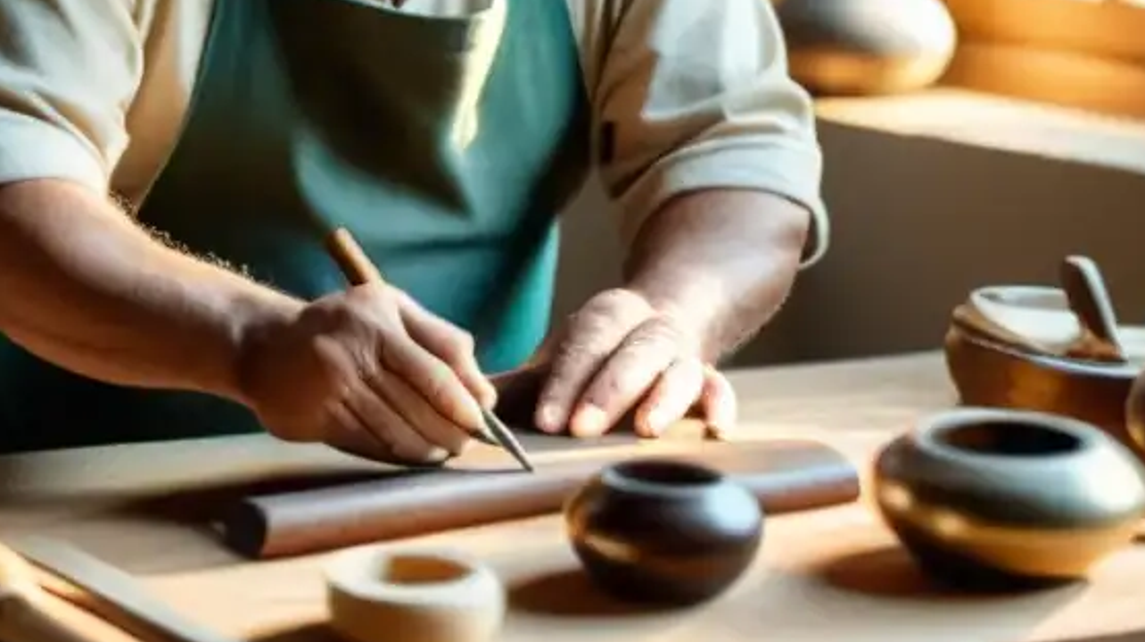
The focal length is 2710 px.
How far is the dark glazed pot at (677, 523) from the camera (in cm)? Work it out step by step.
Edges: (567, 532), (764, 532)
Real span: about 12.0 cm
Span in the image = 764 - 567 = 197 px
Depth = focal length * real span / span in the image = 2710 * 12.0 / 197 = 165.1 cm
